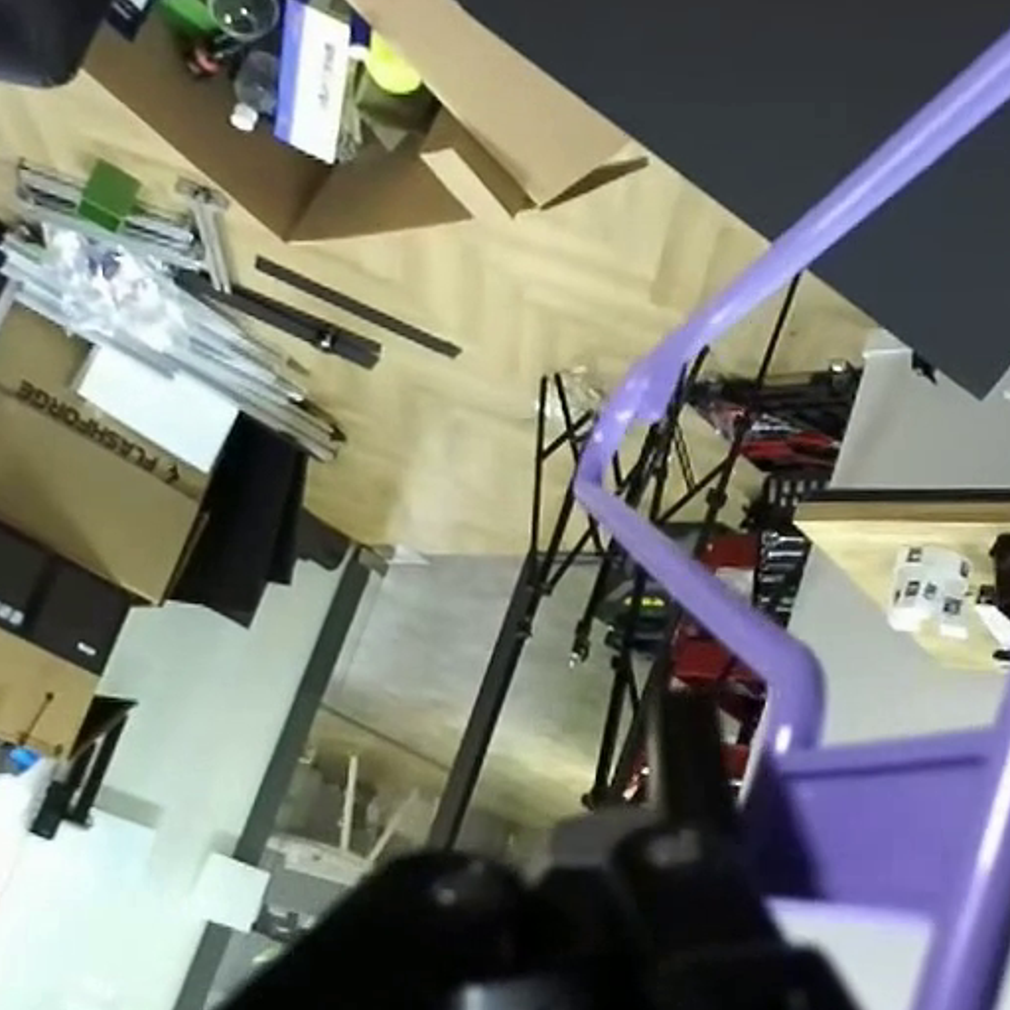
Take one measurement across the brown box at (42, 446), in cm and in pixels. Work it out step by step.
Physical size ≈ 52.4 cm
Endpoints: (11, 523), (84, 346)
Size in pixels = √((84 − 11)² + (523 − 346)²) = 191 px
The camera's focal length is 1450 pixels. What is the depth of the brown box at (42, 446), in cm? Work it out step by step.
Distance from the camera = focal length × physical size / size in pixels = 1450 × 52.4 / 191 = 397.8 cm
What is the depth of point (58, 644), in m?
3.797
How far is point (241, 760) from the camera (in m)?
4.942
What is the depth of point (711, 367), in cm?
321.2
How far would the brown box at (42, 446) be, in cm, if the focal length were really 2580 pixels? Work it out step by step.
Distance from the camera = focal length × physical size / size in pixels = 2580 × 52.4 / 191 = 707.8 cm
